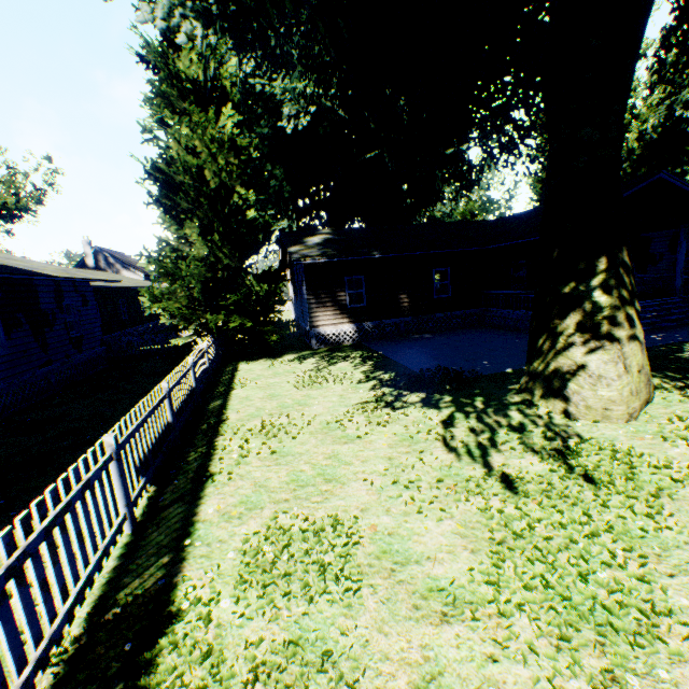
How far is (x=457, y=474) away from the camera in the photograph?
568 centimetres

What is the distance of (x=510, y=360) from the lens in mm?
12375

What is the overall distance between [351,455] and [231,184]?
42.9 feet

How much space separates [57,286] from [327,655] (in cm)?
1795

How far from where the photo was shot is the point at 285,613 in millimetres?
3562

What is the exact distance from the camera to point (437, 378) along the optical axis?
1089cm

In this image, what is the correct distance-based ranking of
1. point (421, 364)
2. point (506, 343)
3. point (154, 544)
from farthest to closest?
point (506, 343)
point (421, 364)
point (154, 544)

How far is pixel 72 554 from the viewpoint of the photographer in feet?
12.2

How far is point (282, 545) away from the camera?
4.49m

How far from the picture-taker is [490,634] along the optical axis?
10.4 feet

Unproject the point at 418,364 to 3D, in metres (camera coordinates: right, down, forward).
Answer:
(2.78, 0.75, 12.98)

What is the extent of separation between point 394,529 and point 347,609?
50.1 inches

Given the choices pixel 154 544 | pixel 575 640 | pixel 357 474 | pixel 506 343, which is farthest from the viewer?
pixel 506 343

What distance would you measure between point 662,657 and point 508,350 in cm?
1189

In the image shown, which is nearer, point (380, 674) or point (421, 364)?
point (380, 674)

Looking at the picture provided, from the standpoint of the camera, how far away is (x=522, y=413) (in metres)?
7.80

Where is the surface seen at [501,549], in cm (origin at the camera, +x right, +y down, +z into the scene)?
(184, 241, 405)

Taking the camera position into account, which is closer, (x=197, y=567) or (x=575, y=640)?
(x=575, y=640)

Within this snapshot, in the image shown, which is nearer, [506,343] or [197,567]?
[197,567]

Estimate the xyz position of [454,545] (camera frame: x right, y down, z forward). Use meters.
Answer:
(1.36, 2.47, 4.24)

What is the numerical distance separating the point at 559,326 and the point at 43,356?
1760 centimetres

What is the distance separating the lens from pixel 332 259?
53.7 feet

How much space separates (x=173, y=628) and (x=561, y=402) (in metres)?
7.82
